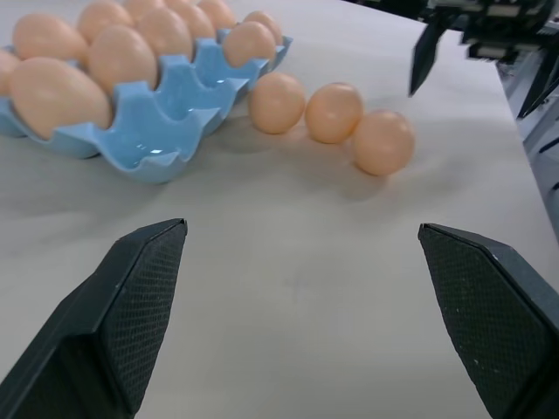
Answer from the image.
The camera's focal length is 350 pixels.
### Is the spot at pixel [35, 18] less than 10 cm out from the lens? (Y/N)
N

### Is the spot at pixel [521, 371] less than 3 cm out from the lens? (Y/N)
N

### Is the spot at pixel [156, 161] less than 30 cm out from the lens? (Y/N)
Y

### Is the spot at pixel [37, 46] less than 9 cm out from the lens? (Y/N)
N

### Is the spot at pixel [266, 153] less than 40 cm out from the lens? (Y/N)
Y

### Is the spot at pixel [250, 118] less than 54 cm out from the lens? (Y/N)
Y

